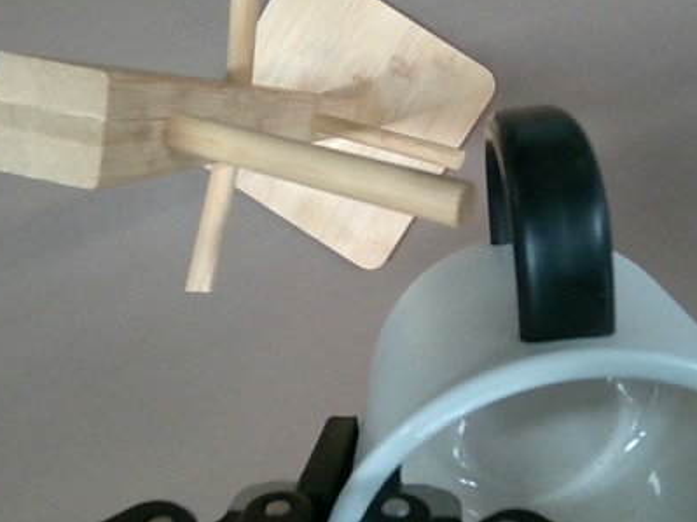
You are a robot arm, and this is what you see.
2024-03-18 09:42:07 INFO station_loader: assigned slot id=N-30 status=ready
The spot at pixel x=694, y=100: less than 210 mm from camera?
No
What's the camera's distance to the spot at pixel x=542, y=364? A rough figure will do.
Around 107 mm
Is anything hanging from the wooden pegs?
No, the wooden pegs are all empty.
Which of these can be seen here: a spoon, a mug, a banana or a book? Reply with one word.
Mug
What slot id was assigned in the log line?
Slot N-30
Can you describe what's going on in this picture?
A white mug with a black handle is close to the camera, next to black gripper parts at the bottom edge. Behind it, a wooden rack with round pegs and a square base stands on a plain grey surface.
Depth estimate for the spot at pixel x=589, y=53, please. A rough figure will do.
Around 434 mm
